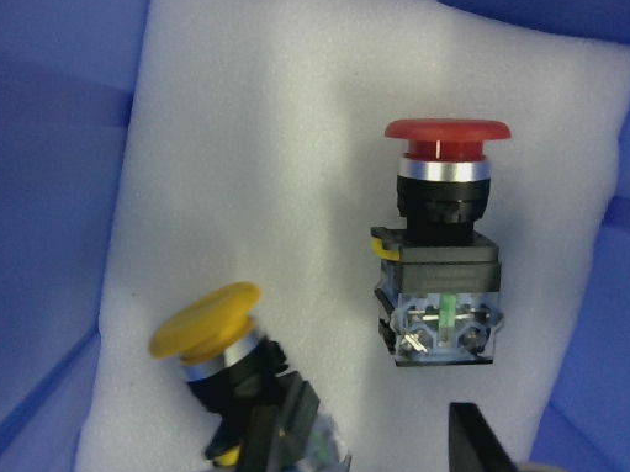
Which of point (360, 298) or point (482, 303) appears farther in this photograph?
point (360, 298)

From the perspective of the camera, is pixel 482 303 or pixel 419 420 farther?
pixel 419 420

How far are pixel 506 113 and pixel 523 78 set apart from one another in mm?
14

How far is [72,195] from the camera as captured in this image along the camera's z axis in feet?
0.53

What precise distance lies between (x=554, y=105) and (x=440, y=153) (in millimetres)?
61

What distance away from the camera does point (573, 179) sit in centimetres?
21.9

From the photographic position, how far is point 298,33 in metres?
0.20

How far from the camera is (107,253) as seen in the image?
0.689ft

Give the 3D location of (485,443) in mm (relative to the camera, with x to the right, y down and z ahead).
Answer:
(39, 47, 131)

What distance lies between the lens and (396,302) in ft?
0.63

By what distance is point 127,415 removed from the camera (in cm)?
22.2

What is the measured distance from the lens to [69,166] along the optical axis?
0.510ft

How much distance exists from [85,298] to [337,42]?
124 millimetres

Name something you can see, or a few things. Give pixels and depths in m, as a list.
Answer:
- yellow button [220,339]: 0.193 m
- red button [441,242]: 0.192 m

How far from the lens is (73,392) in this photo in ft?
0.65

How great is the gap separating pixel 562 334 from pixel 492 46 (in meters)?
0.12

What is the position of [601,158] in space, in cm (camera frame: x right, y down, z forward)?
(11.0, -3.0, 21.9)
